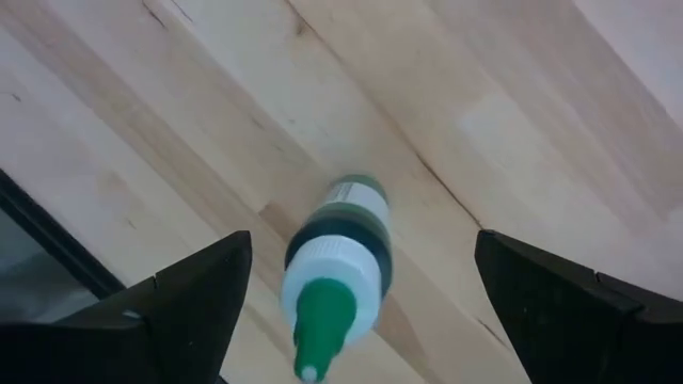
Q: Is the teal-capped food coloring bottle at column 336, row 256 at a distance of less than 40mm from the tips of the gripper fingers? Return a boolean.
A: True
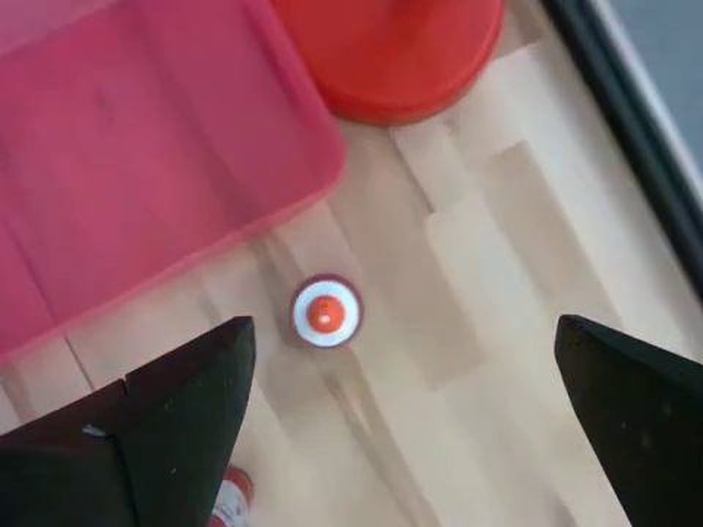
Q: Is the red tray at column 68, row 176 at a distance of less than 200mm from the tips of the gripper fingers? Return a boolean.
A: False
